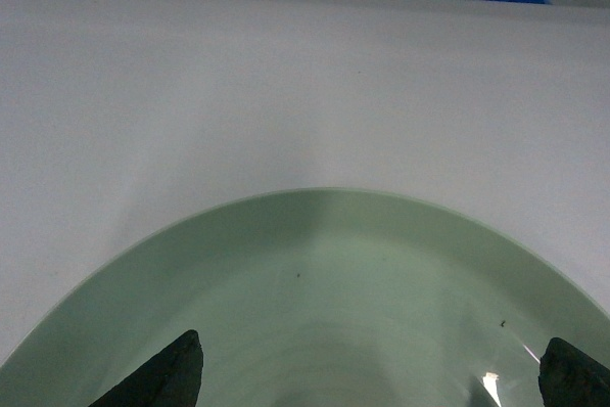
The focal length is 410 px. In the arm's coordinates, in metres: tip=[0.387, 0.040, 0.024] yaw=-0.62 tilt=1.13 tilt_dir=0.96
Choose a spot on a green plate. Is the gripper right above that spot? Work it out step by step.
Green plate: at (333, 302)
Spot straight below the gripper: (361, 376)
Error right in the picture ≈ -0.008 m
Error up in the picture ≈ 0.024 m
Picture right, in the arm's axes = (cos(yaw), sin(yaw)) = (cos(-0.62), sin(-0.62)) = (0.814, -0.581)
Picture up, in the arm's axes = (-sin(yaw), cos(yaw)) = (0.581, 0.814)
Move = error right × picture right + error up × picture up = -0.008 × (0.814, -0.581) + 0.024 × (0.581, 0.814) = (0.007, 0.024) m
New position = tip + move = (0.387, 0.040) + (0.007, 0.024) = (0.394, 0.064) m
Distance to move = √(0.007² + 0.024²) = 0.025 m
Lined up (within 0.02 m)? 0.025 ≥ 0.02, so no
